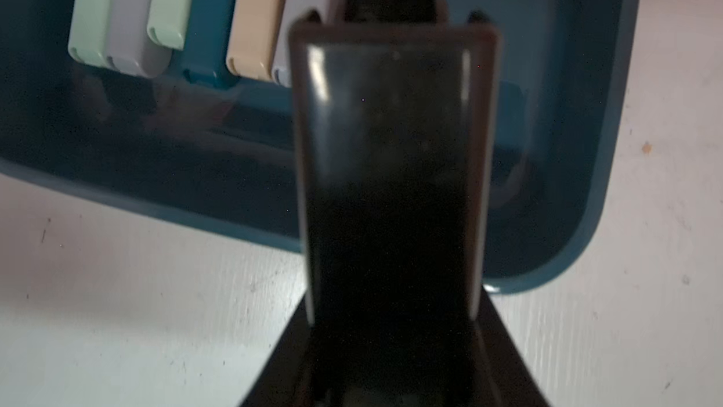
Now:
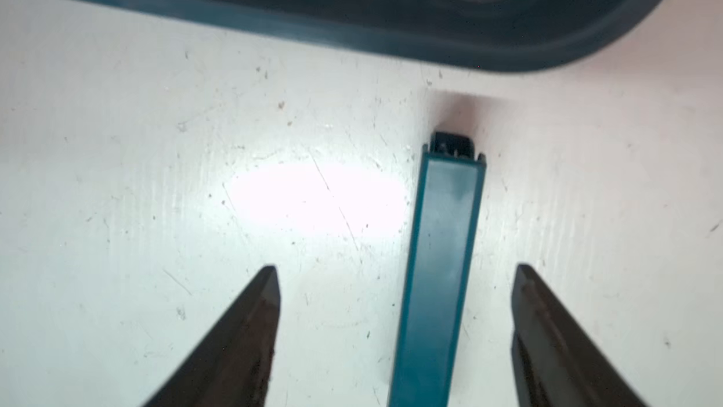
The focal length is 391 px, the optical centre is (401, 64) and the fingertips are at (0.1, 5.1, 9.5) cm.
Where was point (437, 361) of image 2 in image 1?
out of view
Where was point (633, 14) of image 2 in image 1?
[570, 255]
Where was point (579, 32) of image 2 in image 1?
[535, 271]
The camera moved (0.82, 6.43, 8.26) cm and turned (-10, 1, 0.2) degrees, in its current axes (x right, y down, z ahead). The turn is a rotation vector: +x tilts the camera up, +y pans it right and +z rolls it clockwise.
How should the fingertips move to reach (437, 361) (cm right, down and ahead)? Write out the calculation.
Same point in image 1: out of view, so can't triangulate
Depth by eye ≈ 17.5 cm
Right of the camera ≈ 1.7 cm
Down from the camera ≈ 12.4 cm
From the fingertips = (right, down, depth) - fingertips = (1.7, 12.4, 17.5) - (0.1, 5.1, 9.5) = (1.6, 7.3, 8.0) cm
Would the fingertips close on that exact spot? no
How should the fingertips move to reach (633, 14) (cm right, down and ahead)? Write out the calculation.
Same point in image 1: (570, 255)
Lens distortion: small, but non-square pixels can throw off triangulation
Depth by eye ≈ 11.0 cm
Right of the camera = (x - centre x) × depth / focal length = (633 - 401) × 11.0 / 391 = 6.5 cm
Down from the camera = (y - centre y) × depth / focal length = (14 - 64) × 11.0 / 391 = -1.4 cm
From the fingertips = (right, down, depth) - fingertips = (6.5, -1.4, 11.0) - (0.1, 5.1, 9.5) = (6.4, -6.5, 1.5) cm
Would the fingertips close on that exact spot? no
